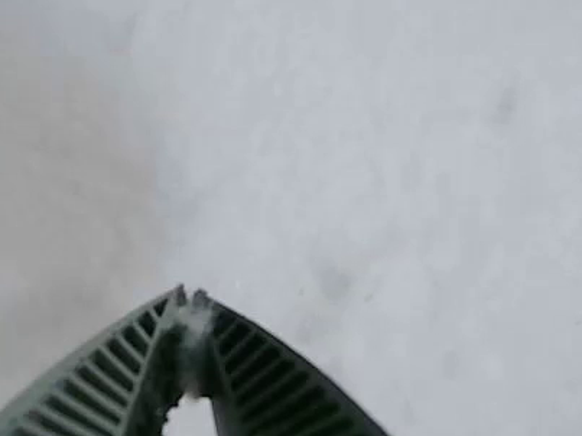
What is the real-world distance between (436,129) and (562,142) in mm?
29

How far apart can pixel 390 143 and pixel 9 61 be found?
8.7 cm

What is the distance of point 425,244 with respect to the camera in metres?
0.153

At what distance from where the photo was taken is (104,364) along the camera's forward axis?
10.0cm

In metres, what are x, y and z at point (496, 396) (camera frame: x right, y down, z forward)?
(0.046, 0.041, 0.157)

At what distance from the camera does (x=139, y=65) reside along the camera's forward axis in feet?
0.466

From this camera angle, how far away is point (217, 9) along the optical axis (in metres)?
0.144

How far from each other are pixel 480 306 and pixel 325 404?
73mm

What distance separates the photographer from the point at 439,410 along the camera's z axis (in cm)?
15.5

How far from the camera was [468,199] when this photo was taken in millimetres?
155

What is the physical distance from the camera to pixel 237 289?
0.482 ft

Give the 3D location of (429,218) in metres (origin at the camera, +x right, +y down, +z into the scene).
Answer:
(0.031, 0.000, 0.153)

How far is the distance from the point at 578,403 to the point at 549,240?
38 mm

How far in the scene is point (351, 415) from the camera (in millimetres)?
91

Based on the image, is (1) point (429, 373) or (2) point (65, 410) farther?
(1) point (429, 373)

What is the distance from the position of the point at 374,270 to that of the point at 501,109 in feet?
0.155

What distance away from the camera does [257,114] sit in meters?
0.147

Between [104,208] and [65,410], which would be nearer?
[65,410]

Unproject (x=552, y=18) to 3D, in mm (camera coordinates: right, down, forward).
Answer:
(60, -46, 156)

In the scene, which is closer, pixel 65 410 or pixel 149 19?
pixel 65 410

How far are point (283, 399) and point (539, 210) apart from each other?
0.290 ft
